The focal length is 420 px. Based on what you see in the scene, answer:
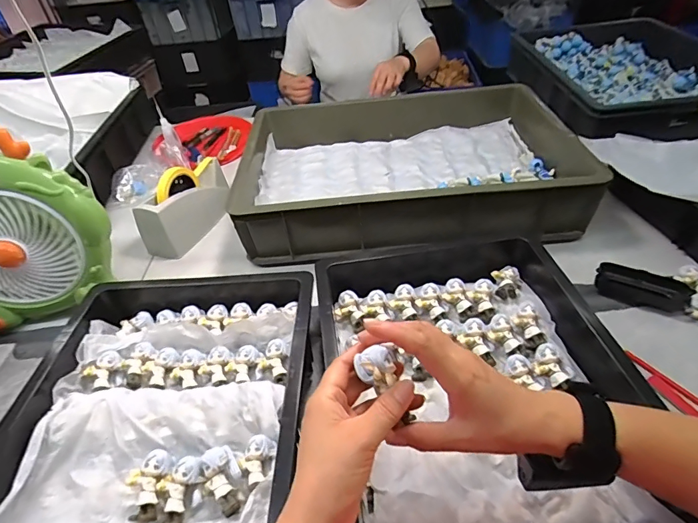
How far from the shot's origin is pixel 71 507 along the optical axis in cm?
41.2

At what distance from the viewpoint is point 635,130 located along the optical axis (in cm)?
69.5

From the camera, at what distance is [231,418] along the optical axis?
0.454 m

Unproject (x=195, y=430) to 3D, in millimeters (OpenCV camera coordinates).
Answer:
(-161, 178, 447)

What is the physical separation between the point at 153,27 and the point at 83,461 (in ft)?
6.825

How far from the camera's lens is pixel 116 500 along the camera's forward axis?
16.43 inches

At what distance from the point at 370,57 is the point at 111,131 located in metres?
0.686

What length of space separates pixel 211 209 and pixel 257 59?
4.815 feet

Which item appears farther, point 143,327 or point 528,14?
point 528,14

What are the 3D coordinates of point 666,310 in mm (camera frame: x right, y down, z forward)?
(403, 62, 537)

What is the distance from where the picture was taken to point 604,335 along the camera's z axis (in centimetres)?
44.4

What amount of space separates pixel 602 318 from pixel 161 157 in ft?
2.907

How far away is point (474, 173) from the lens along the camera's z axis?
79.0 cm

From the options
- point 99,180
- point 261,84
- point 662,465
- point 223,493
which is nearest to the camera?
point 662,465

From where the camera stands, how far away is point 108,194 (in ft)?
2.937

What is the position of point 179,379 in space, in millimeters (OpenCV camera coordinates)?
(-205, 143, 511)

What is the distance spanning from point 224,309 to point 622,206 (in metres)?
0.635

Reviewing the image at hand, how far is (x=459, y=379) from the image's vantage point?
30.5 cm

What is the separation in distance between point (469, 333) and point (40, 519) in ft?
1.586

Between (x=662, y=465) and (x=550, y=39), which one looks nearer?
(x=662, y=465)

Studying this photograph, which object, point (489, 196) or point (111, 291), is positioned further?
point (489, 196)

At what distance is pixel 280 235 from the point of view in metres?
0.680

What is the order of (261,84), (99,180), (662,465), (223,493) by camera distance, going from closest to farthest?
1. (662,465)
2. (223,493)
3. (99,180)
4. (261,84)
